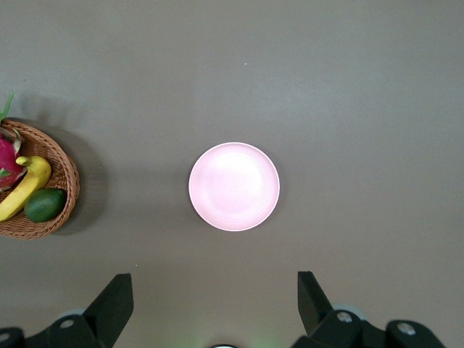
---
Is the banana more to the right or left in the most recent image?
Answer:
Left
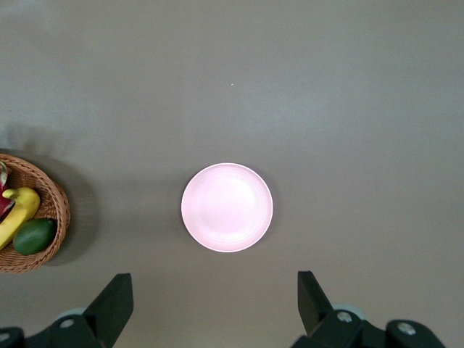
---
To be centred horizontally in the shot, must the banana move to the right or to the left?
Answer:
Right
